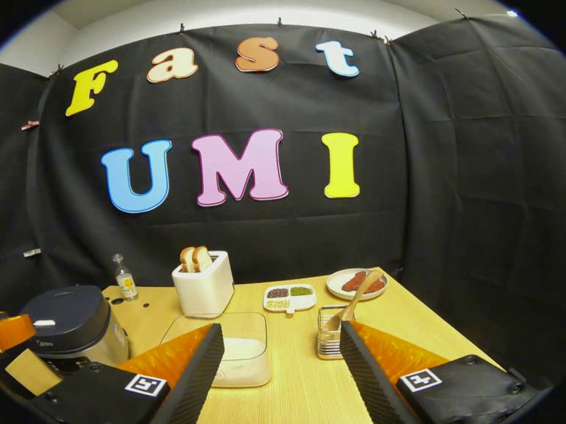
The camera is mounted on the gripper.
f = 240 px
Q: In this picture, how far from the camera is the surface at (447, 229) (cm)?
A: ~89.6 cm
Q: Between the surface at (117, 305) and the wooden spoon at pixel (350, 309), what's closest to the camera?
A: the wooden spoon at pixel (350, 309)
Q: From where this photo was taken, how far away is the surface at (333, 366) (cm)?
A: ~37.3 cm
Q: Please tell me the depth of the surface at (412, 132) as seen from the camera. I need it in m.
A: ~1.024 m
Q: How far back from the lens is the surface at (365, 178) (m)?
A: ~1.014 m
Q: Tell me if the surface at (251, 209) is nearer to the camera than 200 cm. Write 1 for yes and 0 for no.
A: 1
